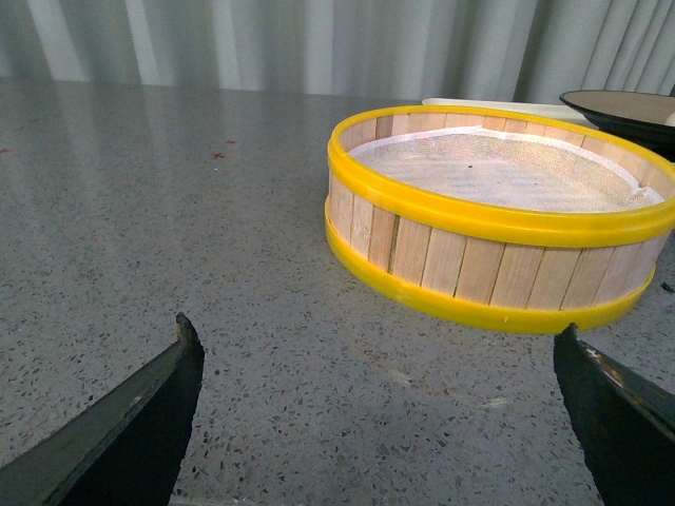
how far is it point x=17, y=304 to point x=413, y=169
In inches, please. Tell me briefly.
Roughly 10.8 in.

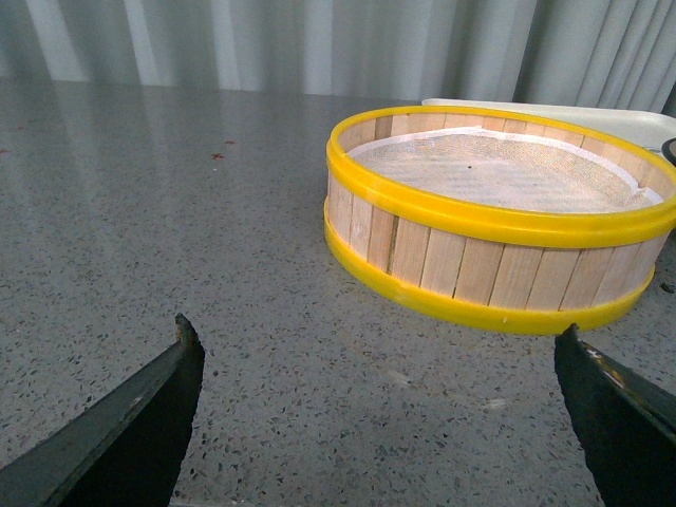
how far is it point x=335, y=139 to point x=85, y=262
In inches, please. Tell me briefly.
Roughly 6.7 in.

